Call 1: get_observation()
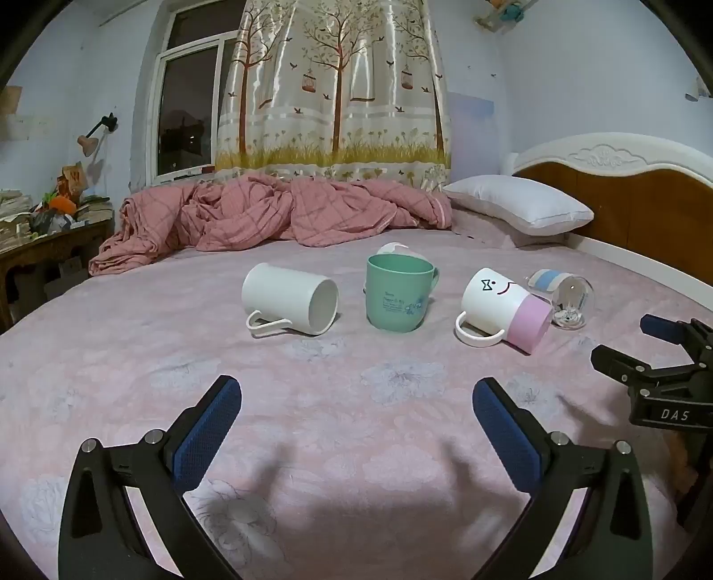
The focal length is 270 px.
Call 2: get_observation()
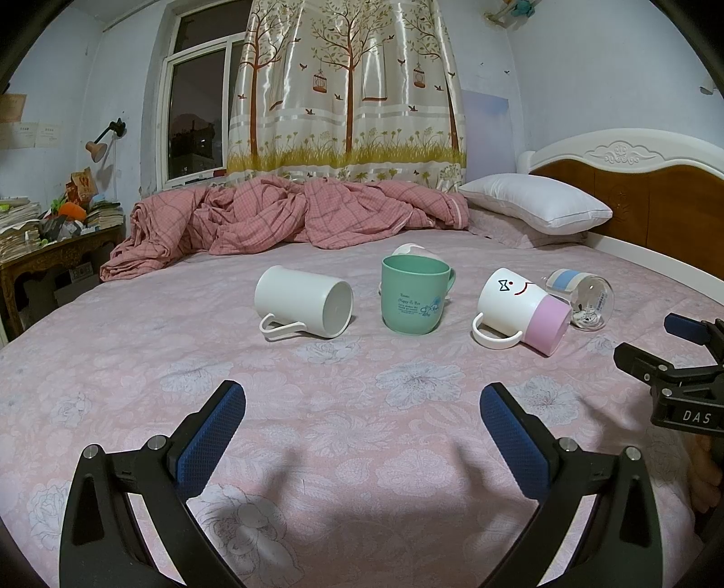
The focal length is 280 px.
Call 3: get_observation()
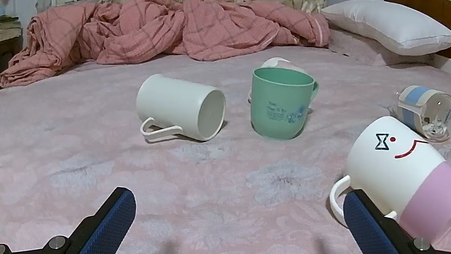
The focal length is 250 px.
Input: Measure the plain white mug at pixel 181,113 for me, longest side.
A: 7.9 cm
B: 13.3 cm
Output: B
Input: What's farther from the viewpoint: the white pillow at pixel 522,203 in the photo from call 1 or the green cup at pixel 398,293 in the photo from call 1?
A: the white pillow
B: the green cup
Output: A
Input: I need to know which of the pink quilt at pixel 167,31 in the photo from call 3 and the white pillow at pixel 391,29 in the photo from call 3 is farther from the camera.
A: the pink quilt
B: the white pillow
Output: A
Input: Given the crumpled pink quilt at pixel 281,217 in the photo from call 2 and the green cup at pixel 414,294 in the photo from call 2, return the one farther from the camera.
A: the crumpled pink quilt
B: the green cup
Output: A
